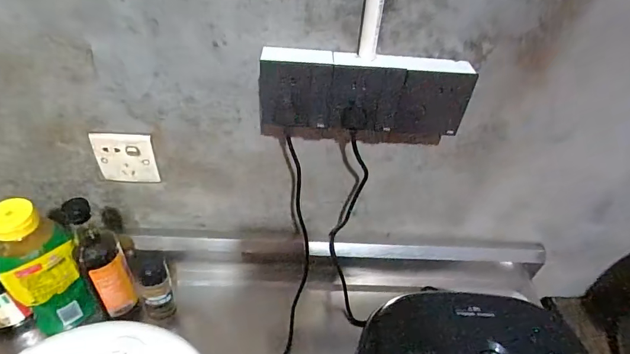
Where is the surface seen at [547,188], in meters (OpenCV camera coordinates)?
(0.414, 0.021, 0.707)

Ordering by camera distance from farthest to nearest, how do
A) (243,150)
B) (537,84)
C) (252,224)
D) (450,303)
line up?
1. (252,224)
2. (243,150)
3. (537,84)
4. (450,303)

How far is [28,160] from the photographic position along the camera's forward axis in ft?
2.003

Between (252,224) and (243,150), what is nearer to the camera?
(243,150)

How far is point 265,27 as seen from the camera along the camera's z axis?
18.47 inches

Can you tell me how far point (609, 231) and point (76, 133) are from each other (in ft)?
3.040

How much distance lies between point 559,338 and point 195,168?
1.721ft

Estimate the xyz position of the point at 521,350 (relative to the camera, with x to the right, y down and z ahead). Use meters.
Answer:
(0.218, 0.182, 0.418)

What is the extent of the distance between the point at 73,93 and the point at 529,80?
0.597 m

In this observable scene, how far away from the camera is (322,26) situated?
0.471m

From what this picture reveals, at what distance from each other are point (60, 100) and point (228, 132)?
8.83 inches

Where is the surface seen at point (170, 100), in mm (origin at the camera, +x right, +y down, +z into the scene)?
(-195, -103, 534)

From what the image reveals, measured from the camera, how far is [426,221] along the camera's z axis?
2.347ft

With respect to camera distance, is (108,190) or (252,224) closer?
(108,190)

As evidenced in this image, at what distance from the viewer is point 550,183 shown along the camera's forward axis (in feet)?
2.299

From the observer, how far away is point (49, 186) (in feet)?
2.139

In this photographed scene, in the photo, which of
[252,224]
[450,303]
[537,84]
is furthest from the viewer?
[252,224]

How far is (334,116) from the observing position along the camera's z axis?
506 mm

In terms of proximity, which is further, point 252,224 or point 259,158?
point 252,224

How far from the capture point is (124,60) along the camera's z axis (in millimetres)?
494

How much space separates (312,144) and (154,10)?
271 mm

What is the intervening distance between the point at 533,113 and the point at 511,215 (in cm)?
25.0

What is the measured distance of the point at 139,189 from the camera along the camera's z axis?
2.121 ft
